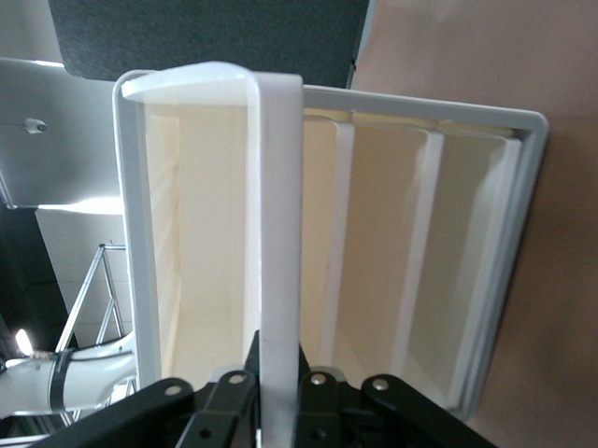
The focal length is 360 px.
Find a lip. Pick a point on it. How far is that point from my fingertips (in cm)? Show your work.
Where the fingertips would meet: at (279, 364), depth: about 16.4 cm
Lip: at (279, 233), depth: about 11.4 cm
Forward = object depth - fingertip depth = 11.4 - 16.4 = -5.0 cm
Right of the fingertips: about 0.3 cm
Down from the fingertips: about -6.0 cm
Distance = sqrt(forward^2 + right^2 + down^2) = sqrt((-5.0)^2 + 0.3^2 + (-6.0)^2) = 7.8 cm
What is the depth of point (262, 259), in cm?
11.5
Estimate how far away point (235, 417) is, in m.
0.093
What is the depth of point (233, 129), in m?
0.292
